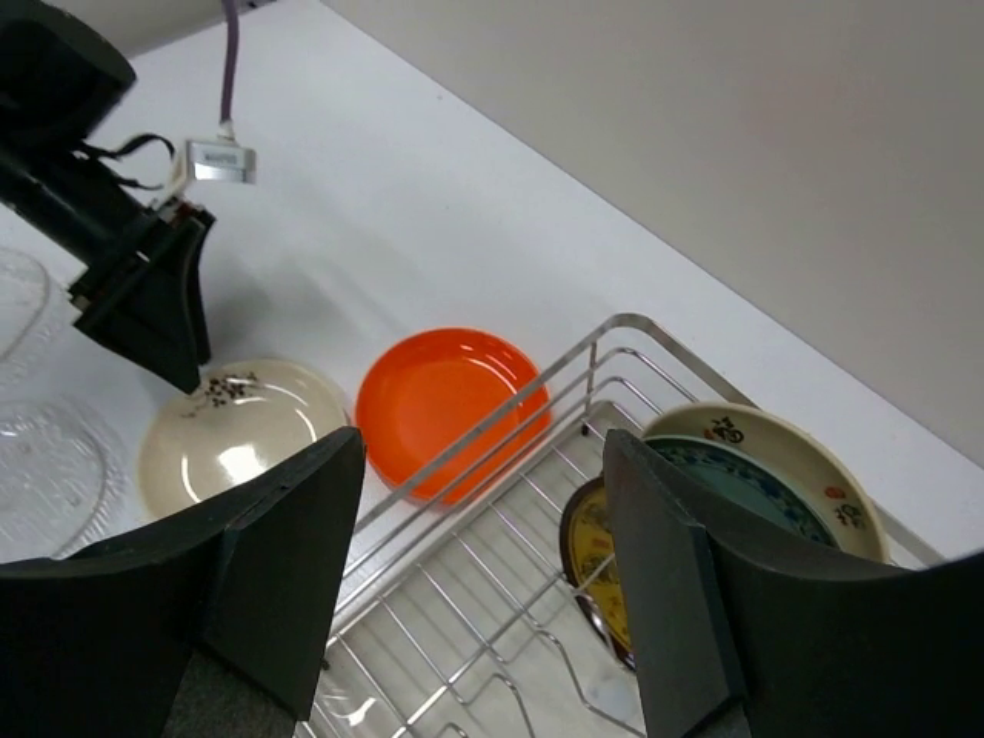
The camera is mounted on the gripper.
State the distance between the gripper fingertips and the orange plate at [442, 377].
35.0 cm
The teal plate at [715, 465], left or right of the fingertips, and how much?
right 10.9 cm
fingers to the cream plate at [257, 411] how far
37.8 cm
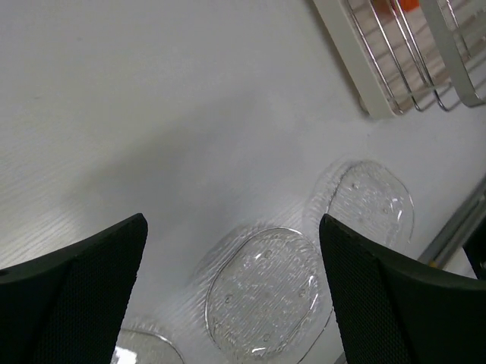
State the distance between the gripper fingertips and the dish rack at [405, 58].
38.9 cm
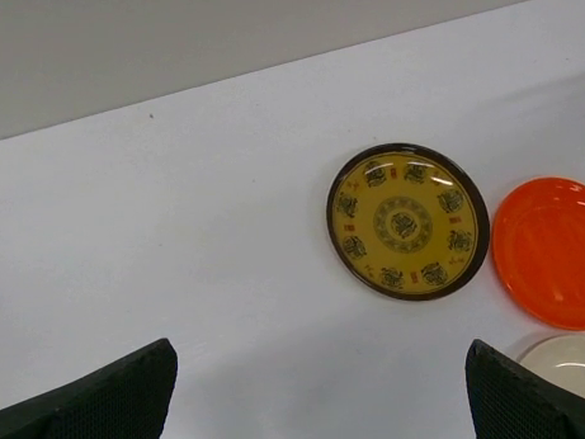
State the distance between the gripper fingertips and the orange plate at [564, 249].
40.1 cm
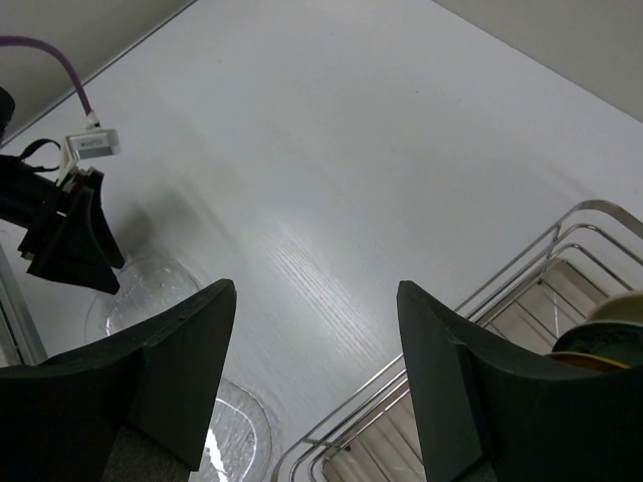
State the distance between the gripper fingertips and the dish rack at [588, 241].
36.8 cm
